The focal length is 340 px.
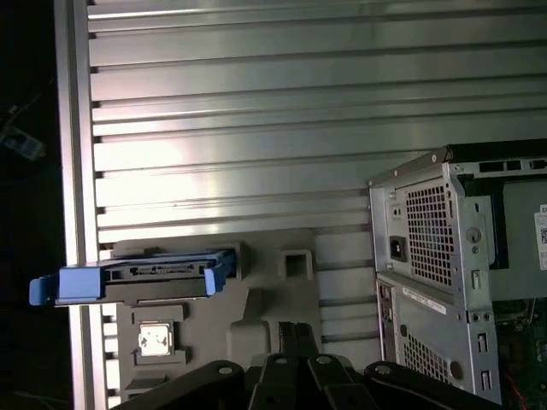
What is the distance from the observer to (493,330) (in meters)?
0.201

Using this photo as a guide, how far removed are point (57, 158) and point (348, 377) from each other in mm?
1373

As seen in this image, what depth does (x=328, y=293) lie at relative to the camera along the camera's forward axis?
1.223 ft

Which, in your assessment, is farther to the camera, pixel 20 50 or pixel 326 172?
pixel 20 50

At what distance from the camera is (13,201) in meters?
1.181

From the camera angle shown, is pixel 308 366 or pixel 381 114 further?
pixel 381 114

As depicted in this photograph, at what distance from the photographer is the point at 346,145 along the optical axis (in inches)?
15.00

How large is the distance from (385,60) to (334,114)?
0.087m

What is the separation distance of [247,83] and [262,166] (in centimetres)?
9.7

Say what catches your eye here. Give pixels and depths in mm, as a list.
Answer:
- disk (140, 280): 217 mm

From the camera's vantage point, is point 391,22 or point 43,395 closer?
point 391,22

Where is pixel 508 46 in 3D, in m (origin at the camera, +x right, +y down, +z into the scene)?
(0.275, -0.190, 0.390)

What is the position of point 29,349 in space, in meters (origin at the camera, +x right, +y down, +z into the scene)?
(-0.860, 0.495, 1.176)

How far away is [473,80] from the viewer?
15.25 inches

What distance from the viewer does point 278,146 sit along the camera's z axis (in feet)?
1.244

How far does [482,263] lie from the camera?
0.666ft

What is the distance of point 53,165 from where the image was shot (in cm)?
119.3

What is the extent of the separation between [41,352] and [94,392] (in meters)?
1.069
